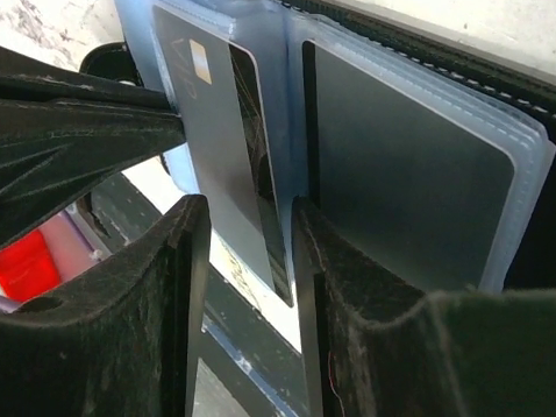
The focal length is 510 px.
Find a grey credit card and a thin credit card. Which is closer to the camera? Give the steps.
Grey credit card: at (211, 65), depth ≈ 13.1 cm
Thin credit card: at (410, 178), depth ≈ 10.5 cm
Compare the depths: 10.5 < 13.1
Closer: thin credit card
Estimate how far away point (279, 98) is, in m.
0.12
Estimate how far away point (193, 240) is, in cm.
11.6
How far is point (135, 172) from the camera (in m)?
0.27
